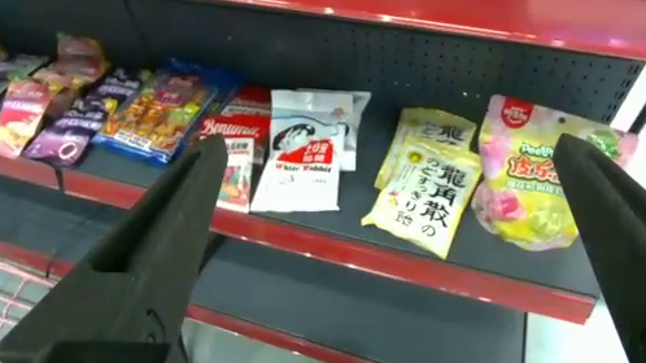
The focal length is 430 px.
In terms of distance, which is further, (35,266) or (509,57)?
(35,266)

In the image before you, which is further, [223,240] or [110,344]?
[223,240]

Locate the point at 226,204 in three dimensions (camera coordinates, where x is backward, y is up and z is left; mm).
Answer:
(-684, -36, 148)

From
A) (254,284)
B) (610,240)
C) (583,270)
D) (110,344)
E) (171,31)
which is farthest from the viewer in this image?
(254,284)

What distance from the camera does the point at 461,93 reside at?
2.361 ft

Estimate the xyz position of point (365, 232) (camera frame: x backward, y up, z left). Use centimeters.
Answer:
(-63.7, -7.8, -6.6)

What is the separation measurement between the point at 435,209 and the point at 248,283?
1.899 feet

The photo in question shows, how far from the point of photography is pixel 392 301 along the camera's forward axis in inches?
38.58

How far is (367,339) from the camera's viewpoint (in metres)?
0.944

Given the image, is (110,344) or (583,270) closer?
(110,344)

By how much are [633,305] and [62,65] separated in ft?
3.638

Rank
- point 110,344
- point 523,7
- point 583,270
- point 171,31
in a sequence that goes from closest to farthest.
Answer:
point 110,344 < point 523,7 < point 583,270 < point 171,31

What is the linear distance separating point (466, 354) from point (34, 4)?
1175 mm

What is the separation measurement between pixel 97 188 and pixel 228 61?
333 mm

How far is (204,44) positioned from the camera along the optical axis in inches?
33.17

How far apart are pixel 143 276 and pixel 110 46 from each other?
1005mm

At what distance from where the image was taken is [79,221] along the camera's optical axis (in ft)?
3.935

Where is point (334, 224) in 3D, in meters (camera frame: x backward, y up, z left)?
(-0.651, -0.067, -0.020)

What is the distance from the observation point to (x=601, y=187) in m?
0.097

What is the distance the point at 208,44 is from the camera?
839mm

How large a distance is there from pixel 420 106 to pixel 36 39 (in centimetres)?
89.0

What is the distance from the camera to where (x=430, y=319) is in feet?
3.107

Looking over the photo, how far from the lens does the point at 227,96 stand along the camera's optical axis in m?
0.837
